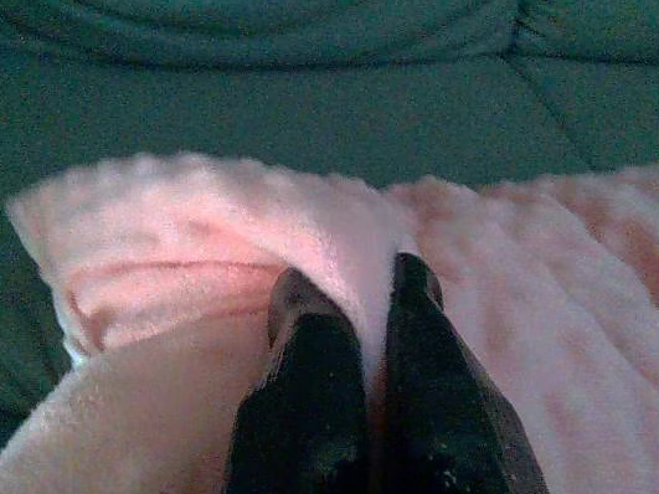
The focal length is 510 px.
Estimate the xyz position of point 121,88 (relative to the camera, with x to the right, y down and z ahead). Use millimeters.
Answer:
(-136, -103, 328)

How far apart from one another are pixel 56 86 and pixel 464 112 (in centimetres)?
29.1

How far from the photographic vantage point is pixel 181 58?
0.36 meters

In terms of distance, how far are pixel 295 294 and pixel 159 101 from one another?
0.950ft

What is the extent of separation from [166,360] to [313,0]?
33.7 cm

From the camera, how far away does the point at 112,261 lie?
0.389ft

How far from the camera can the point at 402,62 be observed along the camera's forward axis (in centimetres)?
42.6

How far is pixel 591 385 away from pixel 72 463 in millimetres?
94

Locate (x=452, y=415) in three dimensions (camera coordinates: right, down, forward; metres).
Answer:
(0.015, 0.020, 0.060)

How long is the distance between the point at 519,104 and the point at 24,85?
0.37m

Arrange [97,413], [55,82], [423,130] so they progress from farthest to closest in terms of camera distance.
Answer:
[423,130] > [55,82] > [97,413]

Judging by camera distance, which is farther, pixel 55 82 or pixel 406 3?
pixel 406 3

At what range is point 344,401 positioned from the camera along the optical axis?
61mm

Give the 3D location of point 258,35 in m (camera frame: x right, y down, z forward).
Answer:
(-0.051, -0.152, 0.365)

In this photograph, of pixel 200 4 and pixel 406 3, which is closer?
pixel 200 4

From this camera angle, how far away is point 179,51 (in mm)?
355

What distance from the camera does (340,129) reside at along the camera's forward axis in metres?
0.35

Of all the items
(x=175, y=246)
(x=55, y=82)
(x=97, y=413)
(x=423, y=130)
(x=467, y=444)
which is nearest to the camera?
(x=467, y=444)

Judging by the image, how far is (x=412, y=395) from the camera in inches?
2.45

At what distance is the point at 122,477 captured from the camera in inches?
2.84

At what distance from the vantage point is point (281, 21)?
0.37 metres

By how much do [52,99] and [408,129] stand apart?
0.775 ft

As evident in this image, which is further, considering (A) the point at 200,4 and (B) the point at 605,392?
(A) the point at 200,4
